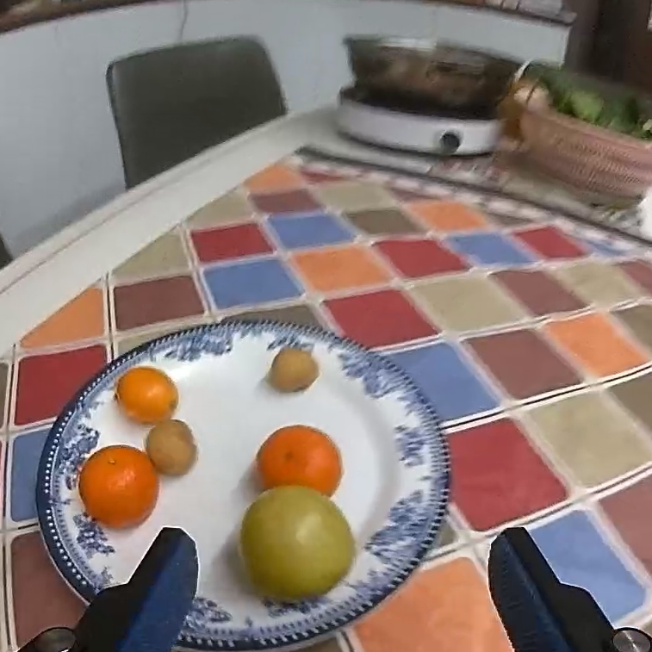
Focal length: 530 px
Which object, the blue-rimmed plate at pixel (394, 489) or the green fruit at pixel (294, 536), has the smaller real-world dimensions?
the green fruit
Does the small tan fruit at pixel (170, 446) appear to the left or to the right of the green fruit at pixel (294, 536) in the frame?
left
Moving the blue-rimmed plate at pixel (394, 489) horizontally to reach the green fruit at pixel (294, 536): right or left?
left
